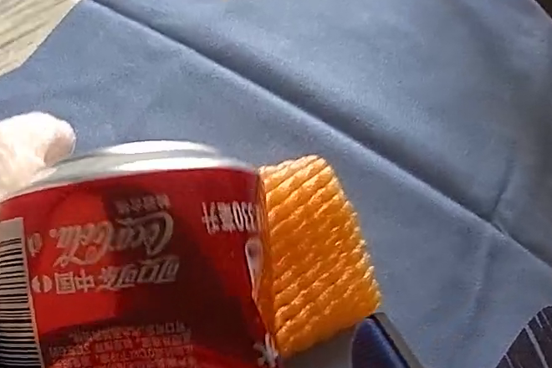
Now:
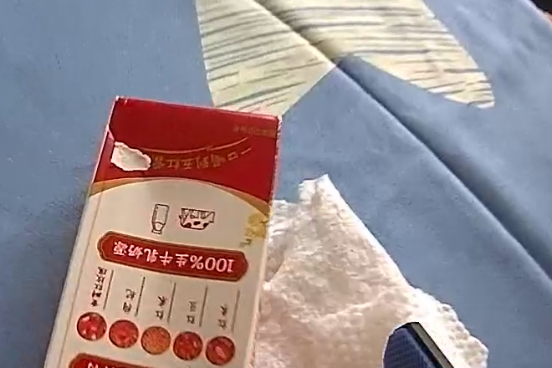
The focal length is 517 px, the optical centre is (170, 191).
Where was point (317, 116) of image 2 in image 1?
[64, 48]
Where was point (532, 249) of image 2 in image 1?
[336, 122]
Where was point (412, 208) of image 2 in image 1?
[175, 110]
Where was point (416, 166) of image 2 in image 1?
[176, 68]
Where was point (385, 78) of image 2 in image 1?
out of view
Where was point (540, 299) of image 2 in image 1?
[357, 172]
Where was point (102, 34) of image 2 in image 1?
out of view
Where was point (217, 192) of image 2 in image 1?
out of view
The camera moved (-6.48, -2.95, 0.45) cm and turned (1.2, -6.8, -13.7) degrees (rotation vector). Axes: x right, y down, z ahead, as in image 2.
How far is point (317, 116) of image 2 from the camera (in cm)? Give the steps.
In image 1: (64, 48)
Lens distortion: too large to triangulate
Estimated depth ≈ 20.4 cm
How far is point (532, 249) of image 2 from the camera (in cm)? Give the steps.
In image 1: (336, 122)
Lens distortion: too large to triangulate
Estimated depth ≈ 18.3 cm
